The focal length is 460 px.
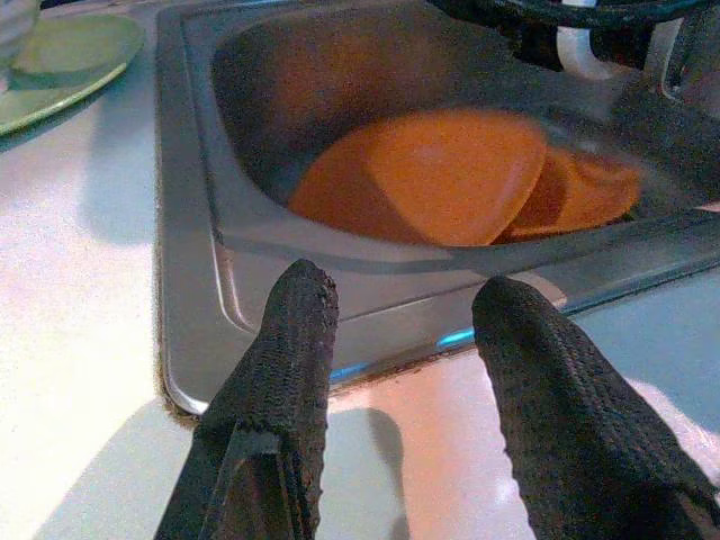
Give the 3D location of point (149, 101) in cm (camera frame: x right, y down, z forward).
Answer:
(-12.7, -10.6, 26.4)

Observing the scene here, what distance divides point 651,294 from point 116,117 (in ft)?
0.895

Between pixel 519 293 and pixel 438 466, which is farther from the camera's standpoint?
pixel 438 466

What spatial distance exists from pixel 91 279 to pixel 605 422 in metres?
0.166

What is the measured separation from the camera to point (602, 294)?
14.8 centimetres

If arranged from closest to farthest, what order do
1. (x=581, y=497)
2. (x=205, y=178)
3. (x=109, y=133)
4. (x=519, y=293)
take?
(x=581, y=497) < (x=519, y=293) < (x=205, y=178) < (x=109, y=133)

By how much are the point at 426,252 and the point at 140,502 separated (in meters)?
0.114

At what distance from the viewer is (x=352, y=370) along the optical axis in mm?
127

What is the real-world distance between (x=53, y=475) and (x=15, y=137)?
0.674 feet

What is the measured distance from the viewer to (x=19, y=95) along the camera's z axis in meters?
0.262

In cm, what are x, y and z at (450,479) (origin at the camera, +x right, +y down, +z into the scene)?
(2.1, 5.0, 11.2)

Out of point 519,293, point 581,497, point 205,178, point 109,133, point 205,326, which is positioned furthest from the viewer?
point 109,133

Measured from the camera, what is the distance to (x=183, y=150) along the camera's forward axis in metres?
0.215

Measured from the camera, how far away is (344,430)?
0.394 ft

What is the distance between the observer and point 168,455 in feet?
0.387

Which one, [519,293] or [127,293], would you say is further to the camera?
[127,293]

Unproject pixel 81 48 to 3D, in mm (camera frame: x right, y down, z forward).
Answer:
(-192, -158, 301)

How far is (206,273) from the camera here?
0.154m

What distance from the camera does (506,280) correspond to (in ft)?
0.320

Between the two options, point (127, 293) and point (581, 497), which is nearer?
point (581, 497)

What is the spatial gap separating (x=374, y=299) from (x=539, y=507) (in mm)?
84

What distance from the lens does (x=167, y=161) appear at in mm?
208

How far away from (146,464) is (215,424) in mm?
71
